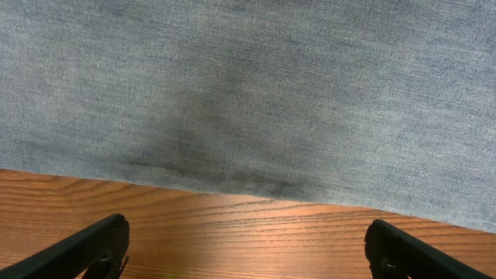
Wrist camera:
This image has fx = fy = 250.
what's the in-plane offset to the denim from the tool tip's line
5.1 cm right / 1.5 cm up
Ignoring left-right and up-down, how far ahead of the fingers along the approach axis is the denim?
11.2 cm
